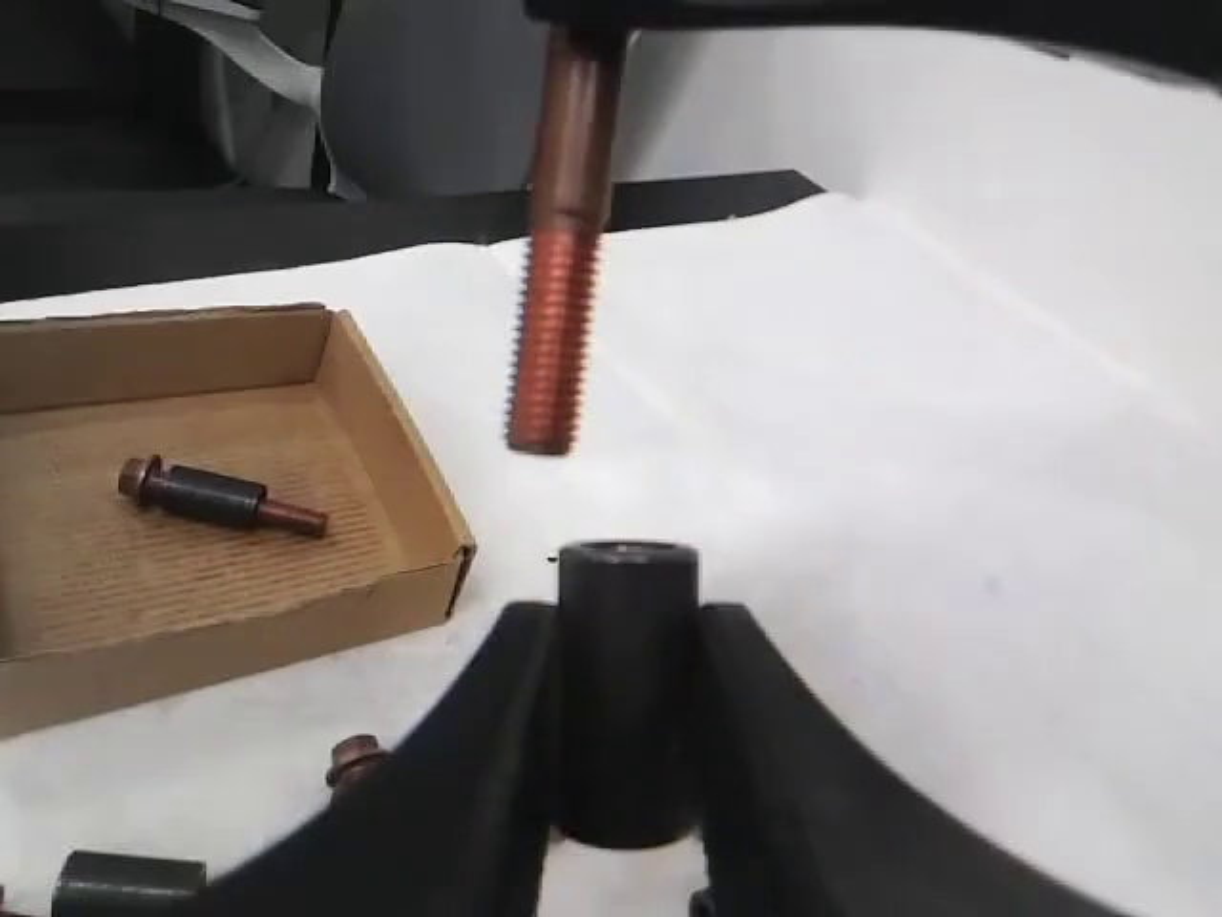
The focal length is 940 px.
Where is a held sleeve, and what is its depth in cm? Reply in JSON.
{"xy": [629, 726], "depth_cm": 10.8}
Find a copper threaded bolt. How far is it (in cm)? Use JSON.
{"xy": [558, 251], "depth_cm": 10.7}
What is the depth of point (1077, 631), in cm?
44.6
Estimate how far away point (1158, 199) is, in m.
0.655
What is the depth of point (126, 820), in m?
0.273
